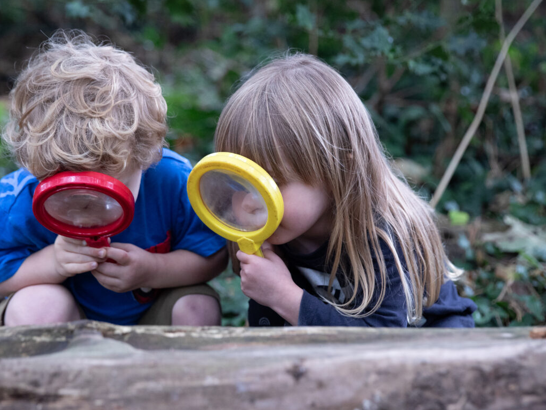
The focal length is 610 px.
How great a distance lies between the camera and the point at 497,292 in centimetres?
251

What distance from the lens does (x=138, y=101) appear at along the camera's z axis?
1.75m

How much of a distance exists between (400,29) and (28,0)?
681 centimetres

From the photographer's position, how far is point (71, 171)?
5.31 feet

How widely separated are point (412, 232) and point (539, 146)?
2.51m

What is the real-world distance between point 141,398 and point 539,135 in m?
3.62

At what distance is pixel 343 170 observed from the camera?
68.7 inches

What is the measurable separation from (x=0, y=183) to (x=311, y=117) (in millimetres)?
1071

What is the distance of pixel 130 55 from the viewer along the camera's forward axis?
1949mm

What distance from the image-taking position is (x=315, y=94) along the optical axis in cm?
172

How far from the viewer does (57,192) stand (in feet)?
5.24

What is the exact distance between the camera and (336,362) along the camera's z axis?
1.18 m

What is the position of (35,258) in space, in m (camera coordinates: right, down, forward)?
(-0.76, 0.17, 1.93)

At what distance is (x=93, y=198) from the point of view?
5.33 feet

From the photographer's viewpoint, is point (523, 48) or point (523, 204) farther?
point (523, 48)

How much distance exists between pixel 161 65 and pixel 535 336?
296 inches

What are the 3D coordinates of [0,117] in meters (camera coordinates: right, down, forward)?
(-2.40, -0.77, 5.30)

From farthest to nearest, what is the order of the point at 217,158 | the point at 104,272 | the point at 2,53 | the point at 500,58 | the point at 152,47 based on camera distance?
the point at 2,53 → the point at 152,47 → the point at 500,58 → the point at 104,272 → the point at 217,158

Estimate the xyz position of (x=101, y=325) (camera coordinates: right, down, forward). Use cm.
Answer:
(-38, 27, 136)

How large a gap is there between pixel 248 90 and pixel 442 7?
2.43 m

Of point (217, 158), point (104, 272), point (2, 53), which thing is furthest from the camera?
point (2, 53)

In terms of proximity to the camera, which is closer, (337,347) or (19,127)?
(337,347)
